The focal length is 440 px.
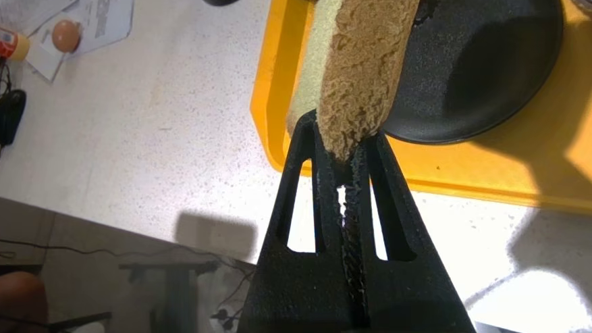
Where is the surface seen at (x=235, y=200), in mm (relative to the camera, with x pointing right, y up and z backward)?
(-75, -41, -538)

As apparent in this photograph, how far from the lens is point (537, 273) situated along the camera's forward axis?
0.357 m

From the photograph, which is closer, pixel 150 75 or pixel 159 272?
pixel 150 75

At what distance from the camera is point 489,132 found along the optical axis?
392mm

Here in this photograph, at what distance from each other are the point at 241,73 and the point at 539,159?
0.364 m

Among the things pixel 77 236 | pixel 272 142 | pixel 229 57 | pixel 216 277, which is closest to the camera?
pixel 272 142

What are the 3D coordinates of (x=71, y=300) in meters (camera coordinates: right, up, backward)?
(-1.048, -0.622, -2.034)

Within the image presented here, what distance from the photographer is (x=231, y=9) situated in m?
0.599

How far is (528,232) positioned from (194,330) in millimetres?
1471

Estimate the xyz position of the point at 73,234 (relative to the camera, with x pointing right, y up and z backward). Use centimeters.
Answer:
(-109.9, -33.1, -213.4)

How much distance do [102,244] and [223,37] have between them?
1.690 m

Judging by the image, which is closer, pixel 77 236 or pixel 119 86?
pixel 119 86

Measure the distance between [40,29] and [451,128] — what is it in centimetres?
87.7

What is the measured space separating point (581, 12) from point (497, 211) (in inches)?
7.32

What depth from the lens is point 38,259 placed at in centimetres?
217.5

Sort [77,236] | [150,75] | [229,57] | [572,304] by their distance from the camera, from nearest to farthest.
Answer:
[572,304] → [229,57] → [150,75] → [77,236]

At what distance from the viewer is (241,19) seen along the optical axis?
1.921 ft

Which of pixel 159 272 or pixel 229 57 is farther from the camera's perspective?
pixel 159 272

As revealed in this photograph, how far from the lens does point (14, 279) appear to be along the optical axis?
137.1cm

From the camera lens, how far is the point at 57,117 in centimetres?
79.7

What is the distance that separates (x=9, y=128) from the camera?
0.864 m

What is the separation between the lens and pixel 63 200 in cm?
73.9

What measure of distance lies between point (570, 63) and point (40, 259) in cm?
243.6
